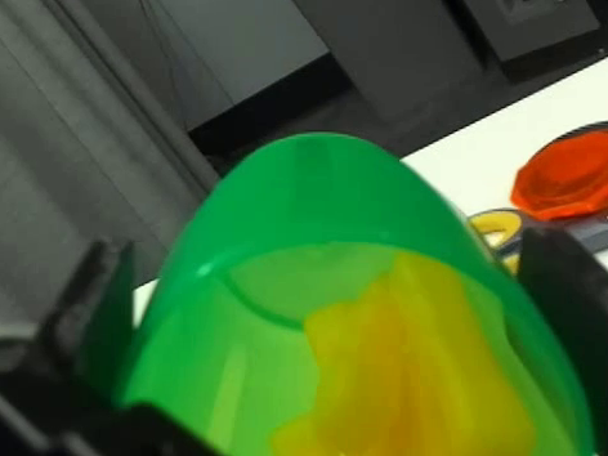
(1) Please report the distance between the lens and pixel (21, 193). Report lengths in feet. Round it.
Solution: 5 ft.
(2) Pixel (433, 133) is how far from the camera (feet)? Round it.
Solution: 8 ft.
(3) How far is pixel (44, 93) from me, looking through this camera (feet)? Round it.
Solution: 6 ft.
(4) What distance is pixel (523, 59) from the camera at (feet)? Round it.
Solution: 8 ft.
